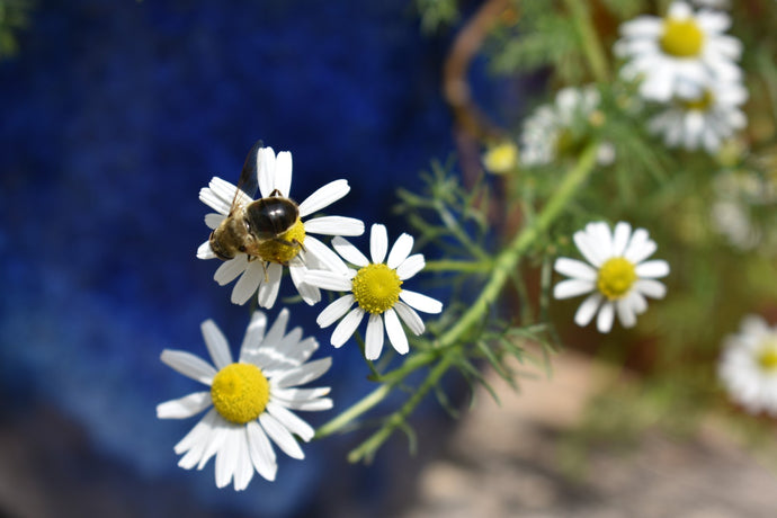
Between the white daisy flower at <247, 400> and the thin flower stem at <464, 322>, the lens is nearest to the white daisy flower.
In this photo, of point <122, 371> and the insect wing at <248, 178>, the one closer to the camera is the insect wing at <248, 178>.
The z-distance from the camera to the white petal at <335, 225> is 0.129 m.
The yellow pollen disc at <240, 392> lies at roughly 0.135 m from the camera.
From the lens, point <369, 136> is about 0.203 m away.
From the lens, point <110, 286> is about 0.186 m away.
